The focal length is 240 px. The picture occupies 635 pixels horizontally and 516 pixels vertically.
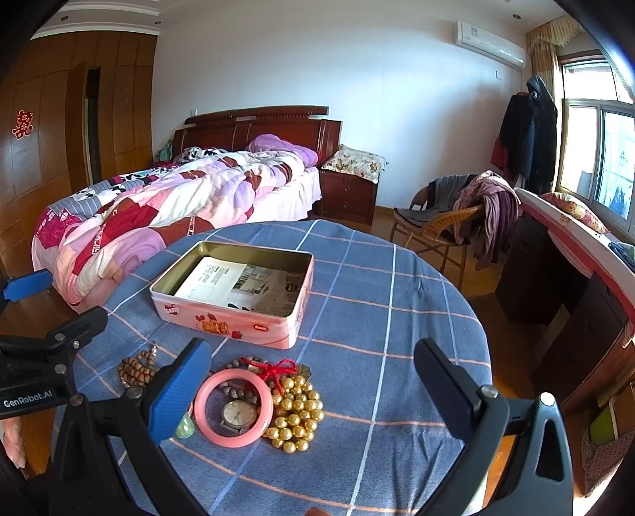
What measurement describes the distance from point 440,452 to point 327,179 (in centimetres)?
213.3

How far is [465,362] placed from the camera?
9.11 inches

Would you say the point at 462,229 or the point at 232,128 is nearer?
the point at 462,229

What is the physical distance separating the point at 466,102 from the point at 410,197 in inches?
47.98

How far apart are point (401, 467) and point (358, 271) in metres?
0.308

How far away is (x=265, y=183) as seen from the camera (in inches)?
47.63

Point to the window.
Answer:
(599, 159)

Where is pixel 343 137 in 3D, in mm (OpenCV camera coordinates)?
(327, -1308, 2125)

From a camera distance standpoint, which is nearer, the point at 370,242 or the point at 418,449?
the point at 418,449

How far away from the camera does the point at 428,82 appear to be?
1578 millimetres

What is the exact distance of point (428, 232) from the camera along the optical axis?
3.393 ft

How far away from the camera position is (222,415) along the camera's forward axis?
0.180 m

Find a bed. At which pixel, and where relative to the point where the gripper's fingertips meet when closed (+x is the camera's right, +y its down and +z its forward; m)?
(179, 199), offset (-0.512, -0.318, 0.697)

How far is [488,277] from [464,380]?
2031 millimetres

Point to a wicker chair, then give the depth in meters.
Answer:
(441,226), 0.977 meters

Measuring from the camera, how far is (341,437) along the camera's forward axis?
17.5 cm

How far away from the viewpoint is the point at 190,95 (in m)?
2.191

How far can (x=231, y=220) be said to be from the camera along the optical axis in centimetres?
84.8

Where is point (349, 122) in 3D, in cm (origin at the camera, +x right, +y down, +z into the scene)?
(38.8, -144.0, 202.3)

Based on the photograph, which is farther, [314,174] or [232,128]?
[232,128]
